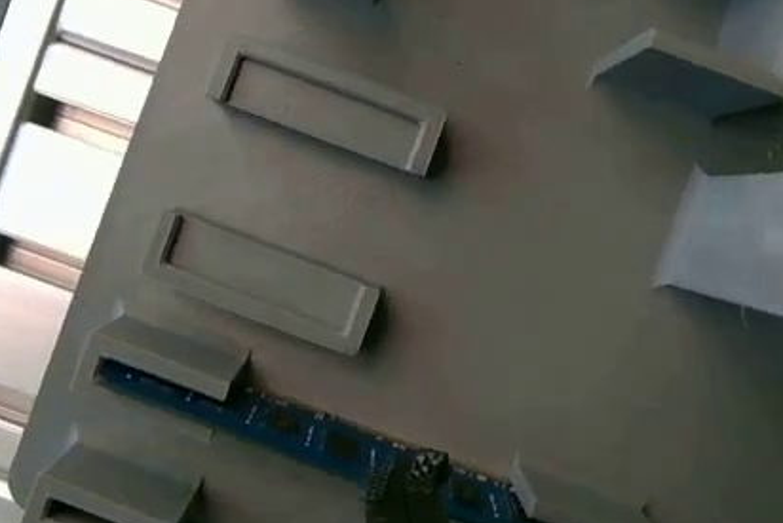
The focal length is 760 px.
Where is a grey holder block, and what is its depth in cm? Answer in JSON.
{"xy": [346, 111], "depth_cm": 18.8}
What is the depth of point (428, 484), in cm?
16.1
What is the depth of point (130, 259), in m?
0.198
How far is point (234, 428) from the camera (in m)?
0.175
